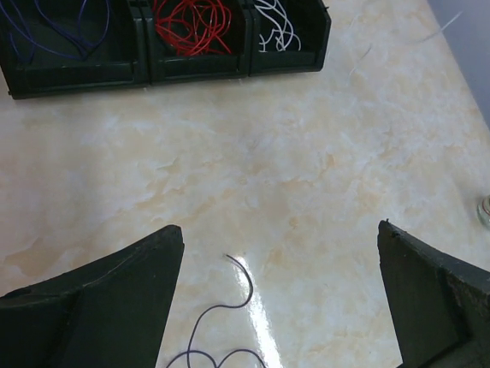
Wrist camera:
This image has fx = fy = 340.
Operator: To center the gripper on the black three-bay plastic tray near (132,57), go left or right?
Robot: left
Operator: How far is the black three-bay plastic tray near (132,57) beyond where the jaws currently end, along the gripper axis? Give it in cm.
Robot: 24.0
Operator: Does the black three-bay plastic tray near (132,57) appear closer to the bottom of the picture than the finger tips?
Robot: no
